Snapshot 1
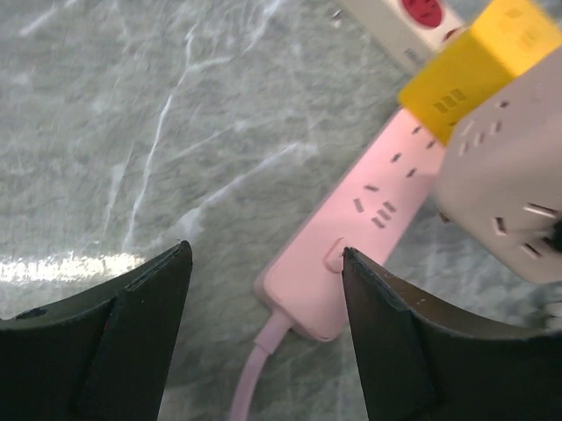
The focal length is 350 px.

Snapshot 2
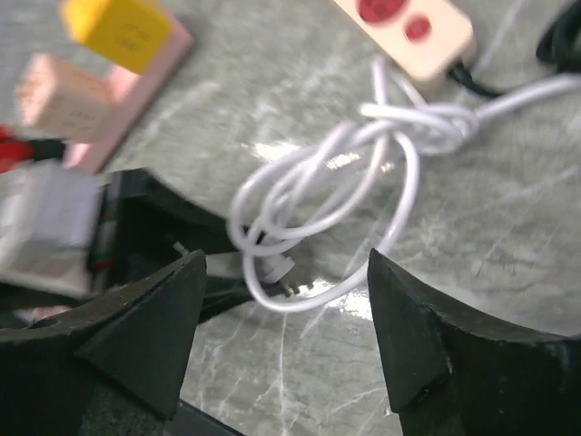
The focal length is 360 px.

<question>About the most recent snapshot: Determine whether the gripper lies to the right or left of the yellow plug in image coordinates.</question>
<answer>right</answer>
